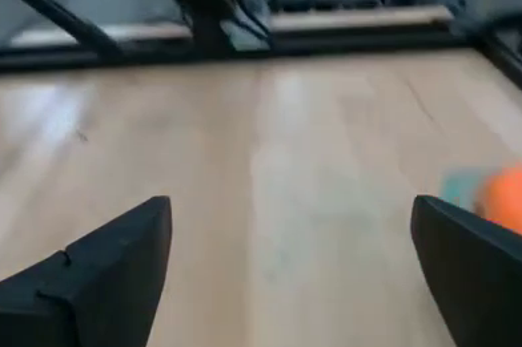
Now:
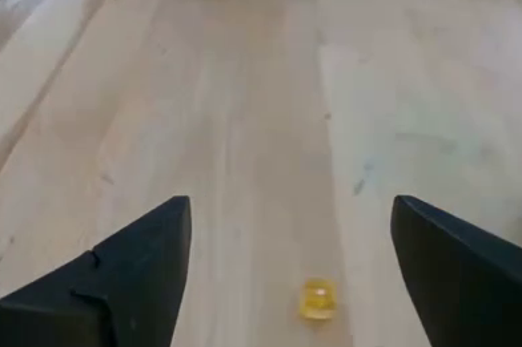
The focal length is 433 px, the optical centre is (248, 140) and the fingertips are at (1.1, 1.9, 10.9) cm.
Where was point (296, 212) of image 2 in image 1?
[210, 306]
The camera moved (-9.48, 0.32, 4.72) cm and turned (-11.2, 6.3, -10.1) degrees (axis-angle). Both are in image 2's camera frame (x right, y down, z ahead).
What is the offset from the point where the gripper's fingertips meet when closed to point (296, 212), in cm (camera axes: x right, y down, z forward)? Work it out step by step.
Same point in image 1: (210, 306)
Lens distortion: small
With the camera's turn undone = (210, 306) rotated by (11.2, -6.3, 10.1) degrees = (144, 204)
Parallax in x = 144 - 296 = -152 px
Pixels from centre = 144 - 248 = -104 px
Depth = (focal length * move right - pixels from centre * move ahead) / parallax = (433 * (-9.48) - (-104) * 4.72) / (-152) = (-4104.84 - (-490.88)) / (-152) = -3613.96 / (-152) = 23.8 cm
Right of the camera = (x - centre x) * depth / focal length = (296 - 248) * 23.8 / 433 = 2.6 cm
Down from the camera = (y - centre y) * depth / focal length = (212 - 140) * 23.8 / 433 = 4.0 cm
From the fingertips = (right, down, depth) - fingertips = (2.6, 4.0, 23.8) - (1.1, 1.9, 10.9) = (1.5, 2.1, 12.9) cm
Between the fingers? no
